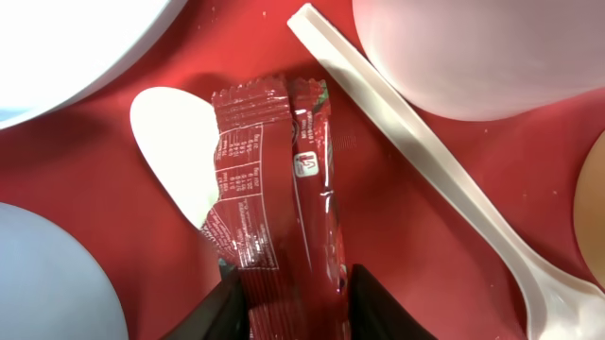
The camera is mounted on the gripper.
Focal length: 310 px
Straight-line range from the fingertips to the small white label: 0.041 meters.
